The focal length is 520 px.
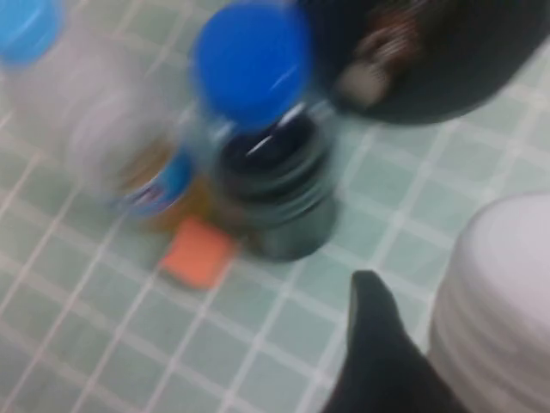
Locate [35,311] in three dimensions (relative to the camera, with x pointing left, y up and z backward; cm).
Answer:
(17.2, -6.8, -38.0)

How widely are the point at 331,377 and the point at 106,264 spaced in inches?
7.07

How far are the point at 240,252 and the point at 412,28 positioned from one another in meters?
0.20

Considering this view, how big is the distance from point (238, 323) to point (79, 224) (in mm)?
142

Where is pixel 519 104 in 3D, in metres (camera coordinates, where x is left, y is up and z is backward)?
(-0.178, 0.082, -0.381)

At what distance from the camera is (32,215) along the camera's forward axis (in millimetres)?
398

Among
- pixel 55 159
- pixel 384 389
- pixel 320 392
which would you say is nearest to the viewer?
pixel 384 389

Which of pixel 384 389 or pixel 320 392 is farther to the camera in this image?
pixel 320 392

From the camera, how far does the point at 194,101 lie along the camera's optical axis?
41.8cm

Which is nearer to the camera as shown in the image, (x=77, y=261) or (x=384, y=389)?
(x=384, y=389)

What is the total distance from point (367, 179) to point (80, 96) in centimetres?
21.5

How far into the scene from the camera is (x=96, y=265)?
15.11 inches

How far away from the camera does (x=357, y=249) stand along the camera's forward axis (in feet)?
1.21

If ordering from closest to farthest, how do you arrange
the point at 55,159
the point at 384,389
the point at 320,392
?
the point at 384,389
the point at 320,392
the point at 55,159

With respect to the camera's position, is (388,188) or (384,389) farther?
(388,188)

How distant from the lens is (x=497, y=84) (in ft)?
1.26

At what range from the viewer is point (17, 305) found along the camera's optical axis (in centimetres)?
38.3

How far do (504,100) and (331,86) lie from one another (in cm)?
12.6

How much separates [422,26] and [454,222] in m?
0.14

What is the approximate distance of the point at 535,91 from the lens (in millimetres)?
383

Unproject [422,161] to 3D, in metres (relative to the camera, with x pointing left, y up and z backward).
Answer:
(-0.108, 0.041, -0.378)

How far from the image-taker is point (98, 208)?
39.6 centimetres

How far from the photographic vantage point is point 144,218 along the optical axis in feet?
1.12
